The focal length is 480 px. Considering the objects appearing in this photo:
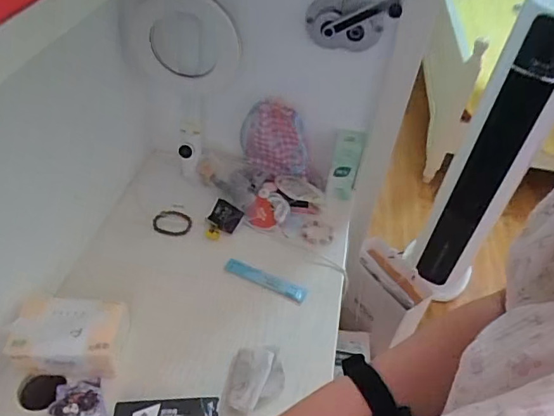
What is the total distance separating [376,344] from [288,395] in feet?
3.09

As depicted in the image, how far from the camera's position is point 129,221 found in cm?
90.5

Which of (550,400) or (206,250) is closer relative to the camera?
(550,400)

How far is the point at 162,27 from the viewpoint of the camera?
0.87 m

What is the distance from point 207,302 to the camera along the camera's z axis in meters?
0.80

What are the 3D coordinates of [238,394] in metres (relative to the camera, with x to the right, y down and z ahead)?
(-0.056, 0.266, 0.679)

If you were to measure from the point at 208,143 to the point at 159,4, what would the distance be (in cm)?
30.4

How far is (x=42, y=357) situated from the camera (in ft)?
2.15

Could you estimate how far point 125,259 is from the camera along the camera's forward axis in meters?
0.83

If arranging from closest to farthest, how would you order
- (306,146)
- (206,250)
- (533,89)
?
(206,250), (306,146), (533,89)

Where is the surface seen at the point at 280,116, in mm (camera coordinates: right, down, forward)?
(7, -184, 954)

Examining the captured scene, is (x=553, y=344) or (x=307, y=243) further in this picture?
(x=307, y=243)

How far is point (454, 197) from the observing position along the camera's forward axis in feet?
5.21

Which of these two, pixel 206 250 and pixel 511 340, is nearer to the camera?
pixel 511 340

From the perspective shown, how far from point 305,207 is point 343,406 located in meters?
0.58

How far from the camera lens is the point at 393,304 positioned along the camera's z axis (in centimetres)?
150.2

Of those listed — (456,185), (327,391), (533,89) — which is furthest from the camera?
(456,185)

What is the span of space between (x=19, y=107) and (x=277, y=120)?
0.46m

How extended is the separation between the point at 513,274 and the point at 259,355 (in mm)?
473

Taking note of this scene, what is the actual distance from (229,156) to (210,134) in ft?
0.22

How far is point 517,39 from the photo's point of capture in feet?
3.96

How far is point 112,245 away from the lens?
849 millimetres

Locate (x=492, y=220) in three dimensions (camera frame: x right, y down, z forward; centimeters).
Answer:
(70.9, 4.1, 156.8)
